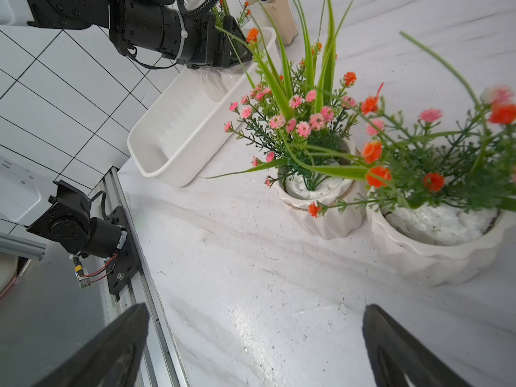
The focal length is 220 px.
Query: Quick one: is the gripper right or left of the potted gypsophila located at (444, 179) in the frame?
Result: Left.
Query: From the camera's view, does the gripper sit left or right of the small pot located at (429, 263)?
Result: Left.
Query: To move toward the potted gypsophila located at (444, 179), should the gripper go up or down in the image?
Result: Up.
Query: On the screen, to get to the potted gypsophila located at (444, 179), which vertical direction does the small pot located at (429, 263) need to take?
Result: Up.
